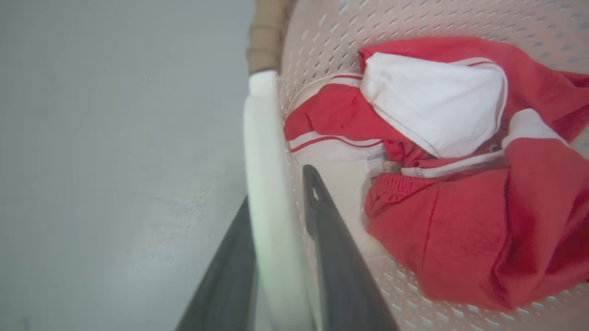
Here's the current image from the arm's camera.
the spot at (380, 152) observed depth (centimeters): 23
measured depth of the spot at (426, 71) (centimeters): 17
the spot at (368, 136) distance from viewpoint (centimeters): 21
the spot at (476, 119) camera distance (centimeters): 18
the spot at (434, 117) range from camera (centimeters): 18
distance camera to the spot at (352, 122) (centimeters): 20
